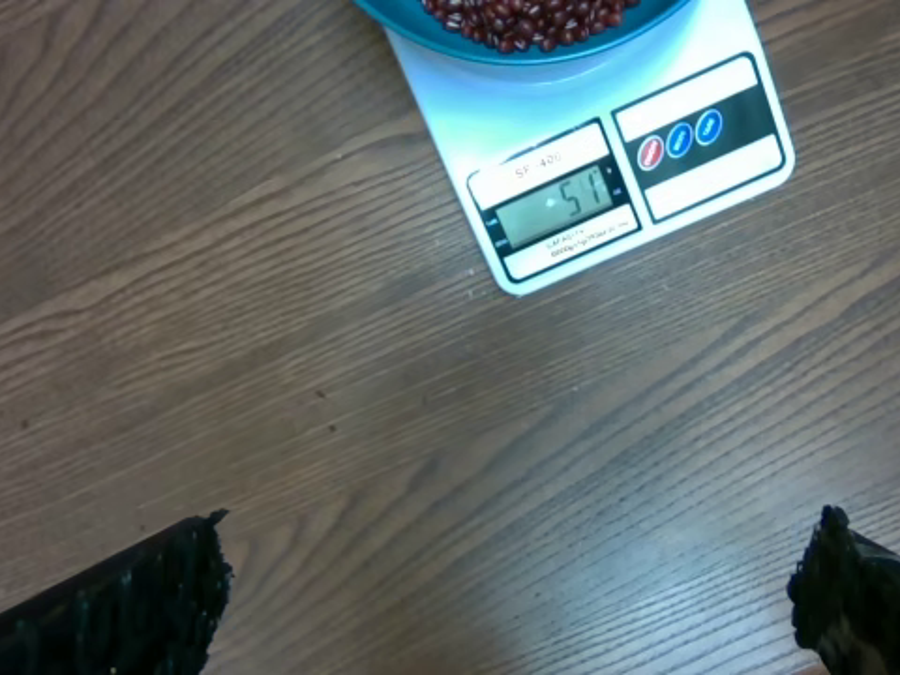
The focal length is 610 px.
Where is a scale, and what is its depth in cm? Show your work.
Location: (602, 147)
Endpoints: (447, 169), (757, 35)
Size in pixels = sqrt((757 - 447)^2 + (169 - 35)^2) = 338 px
Real size ≈ 15.2 cm
Distance = focal length * real size / size in pixels = 610 * 15.2 / 338 = 27.4 cm
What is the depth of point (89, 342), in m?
0.320
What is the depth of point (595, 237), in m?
0.290
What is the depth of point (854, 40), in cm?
29.0
